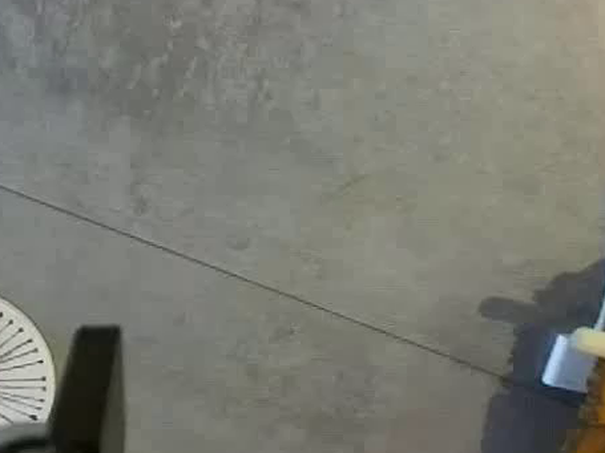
The camera is separated from the surface at 148,279 by 19 in.
The camera's distance to the surface at 120,267 comes out to 19 in.
The estimated distance from the surface at 83,186 to the surface at 28,190 is 1 in.
The direct distance between the surface at 229,158 and the surface at 487,60 works out to 5 in.
The actual distance between the surface at 403,368 and the surface at 120,267 is close to 6 in.
